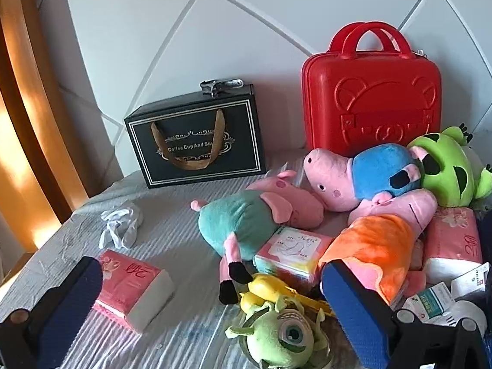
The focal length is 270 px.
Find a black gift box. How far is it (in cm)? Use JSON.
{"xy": [198, 142], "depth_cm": 55.3}
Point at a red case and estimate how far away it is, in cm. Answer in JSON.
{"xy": [371, 102], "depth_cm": 39.5}
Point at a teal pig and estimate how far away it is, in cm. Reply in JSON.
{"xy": [246, 220], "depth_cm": 33.7}
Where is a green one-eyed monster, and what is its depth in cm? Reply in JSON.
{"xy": [287, 337], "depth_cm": 20.2}
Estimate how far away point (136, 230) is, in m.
0.498
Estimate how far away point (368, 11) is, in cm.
44.1
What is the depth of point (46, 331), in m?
0.063
